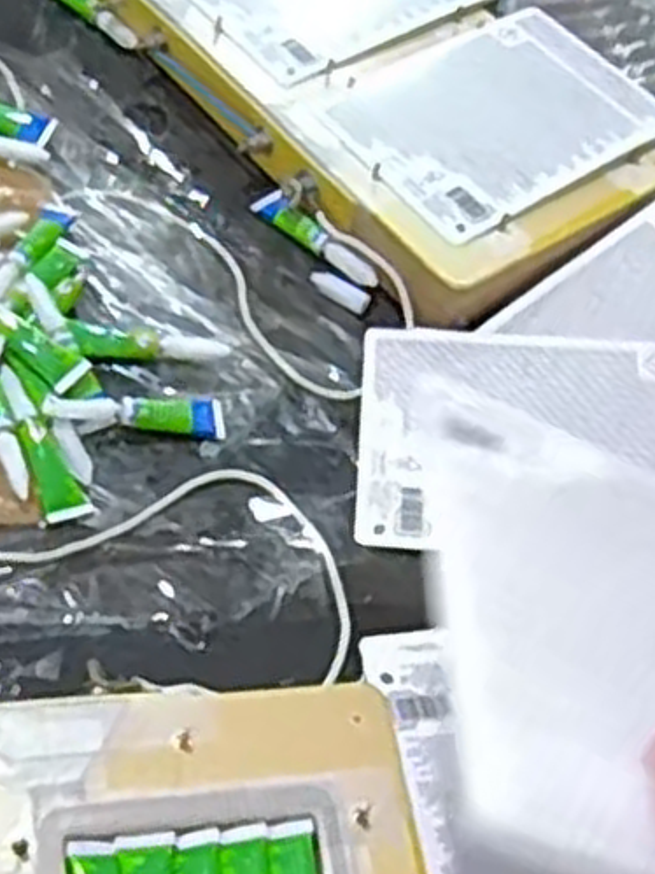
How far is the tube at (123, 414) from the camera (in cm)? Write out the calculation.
Edge pixels: (43, 406), (223, 420)
Actual size ≈ 8.2 cm
Size in pixels = √((223 - 43)² + (420 - 406)²) = 181 px
Focal length ≈ 1210 px
Depth = focal length · actual size / size in pixels = 1210 · 8.2 / 181 = 54.8 cm
